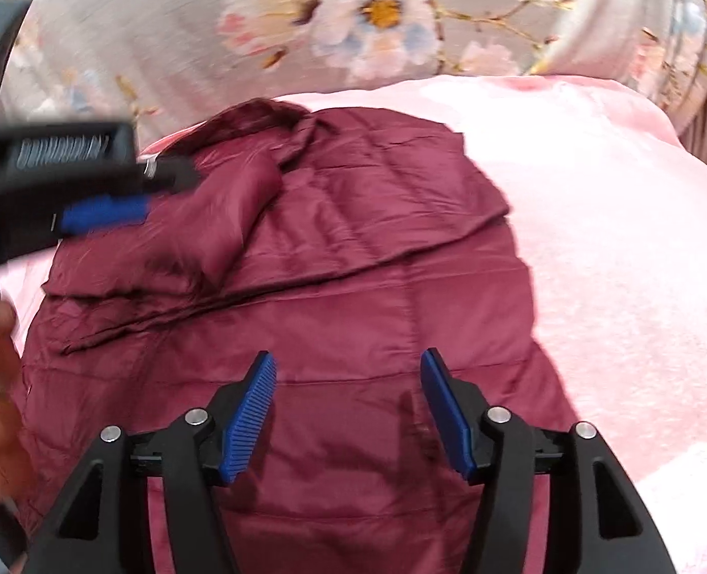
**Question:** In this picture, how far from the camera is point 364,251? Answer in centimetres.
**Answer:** Estimated at 21 centimetres.

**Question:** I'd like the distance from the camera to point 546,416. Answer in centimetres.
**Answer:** The depth is 12 centimetres.

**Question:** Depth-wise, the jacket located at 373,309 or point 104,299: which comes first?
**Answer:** The jacket located at 373,309 is closer.

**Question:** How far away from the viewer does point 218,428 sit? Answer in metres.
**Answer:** Its depth is about 0.07 metres.

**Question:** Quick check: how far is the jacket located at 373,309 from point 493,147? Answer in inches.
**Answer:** Close to 10 inches.

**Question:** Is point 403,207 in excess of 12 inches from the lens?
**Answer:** no

